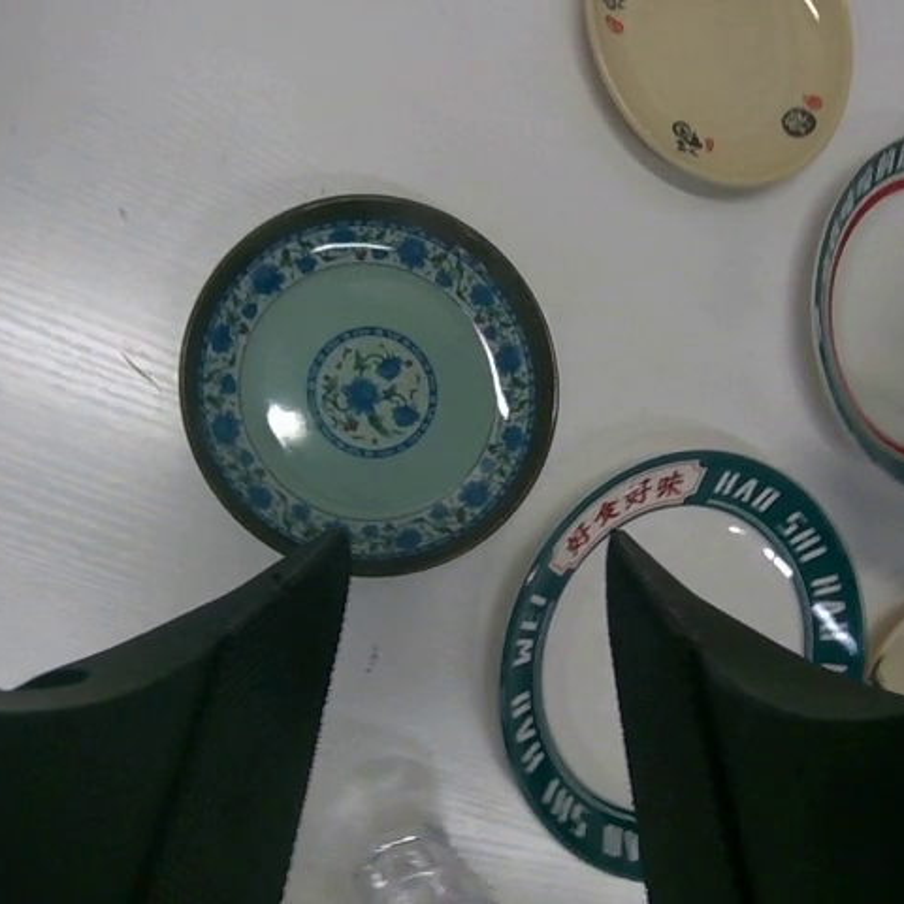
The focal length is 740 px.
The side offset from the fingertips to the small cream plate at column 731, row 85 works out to 11.6 centimetres to the right.
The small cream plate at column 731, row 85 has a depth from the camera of 36.2 centimetres.
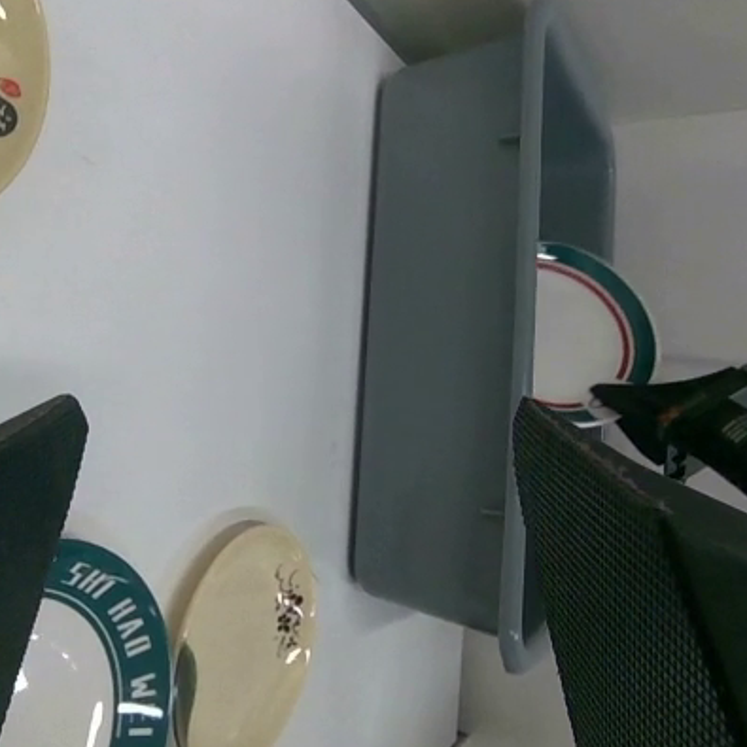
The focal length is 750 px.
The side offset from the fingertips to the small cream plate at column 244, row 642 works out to 4.4 centimetres to the left.
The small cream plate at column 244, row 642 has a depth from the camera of 47.0 centimetres.
